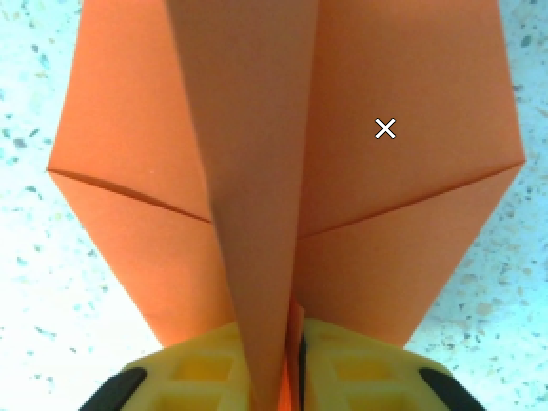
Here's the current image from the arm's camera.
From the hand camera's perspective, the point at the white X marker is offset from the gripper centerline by 6 centimeters up.
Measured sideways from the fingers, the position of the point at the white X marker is 2 centimeters right.
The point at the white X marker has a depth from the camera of 7 centimeters.
